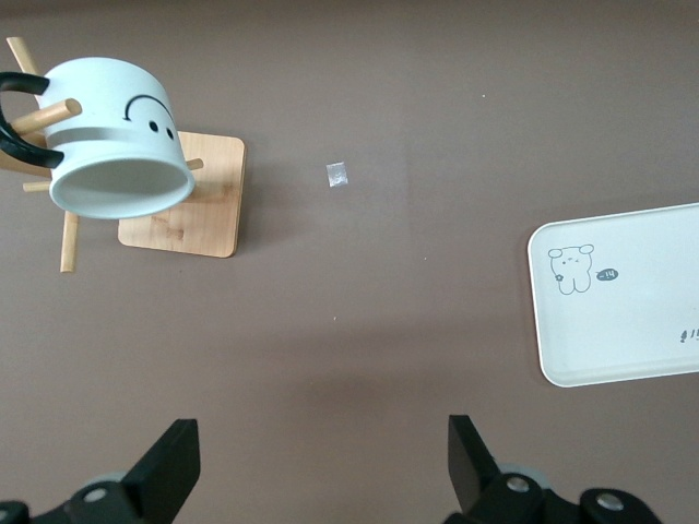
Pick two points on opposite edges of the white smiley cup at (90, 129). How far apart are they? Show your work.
Actual span ≈ 11.6 cm
Opposite edges: (77, 60), (108, 218)
Apparent span = √((108 - 77)² + (218 - 60)²) = 161 px
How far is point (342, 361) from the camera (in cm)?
57.1
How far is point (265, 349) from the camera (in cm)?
57.4
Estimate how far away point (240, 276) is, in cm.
56.9
